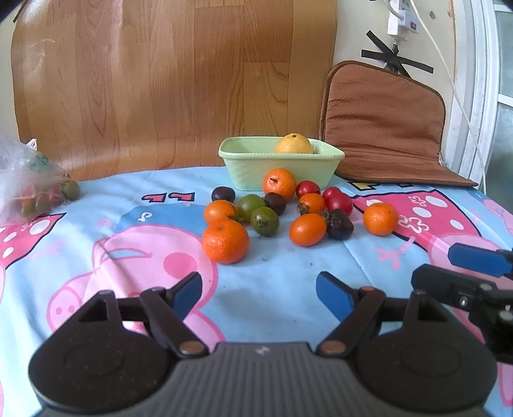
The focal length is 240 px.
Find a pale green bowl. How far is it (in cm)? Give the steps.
Location: (247, 167)
Opposite edges: (225, 163), (338, 163)
Apparent size = 338 - 225 = 113 px
Actual size ~ 14.8 cm
Depth = focal length * actual size / apparent size = 240 * 14.8 / 113 = 31.4 cm
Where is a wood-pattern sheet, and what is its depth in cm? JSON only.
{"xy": [176, 80], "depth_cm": 36.6}
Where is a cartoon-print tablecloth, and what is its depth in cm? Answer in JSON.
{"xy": [128, 244], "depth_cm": 20.8}
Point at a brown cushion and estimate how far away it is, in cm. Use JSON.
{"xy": [384, 128], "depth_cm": 46.0}
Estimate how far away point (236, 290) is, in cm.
17.0
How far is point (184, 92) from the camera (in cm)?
38.5
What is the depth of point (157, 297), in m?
0.090
